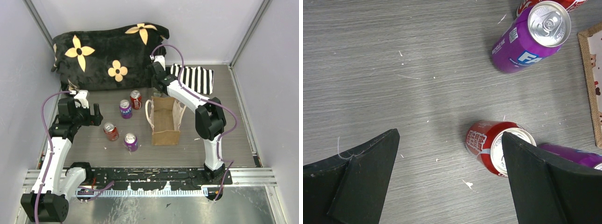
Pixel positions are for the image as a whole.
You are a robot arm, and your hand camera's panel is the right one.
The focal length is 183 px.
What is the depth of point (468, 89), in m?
0.309
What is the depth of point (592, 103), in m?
0.333
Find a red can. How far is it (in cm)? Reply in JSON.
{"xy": [490, 144], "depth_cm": 19.6}
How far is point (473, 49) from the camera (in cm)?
31.1
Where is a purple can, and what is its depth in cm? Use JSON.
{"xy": [532, 35], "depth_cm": 20.3}
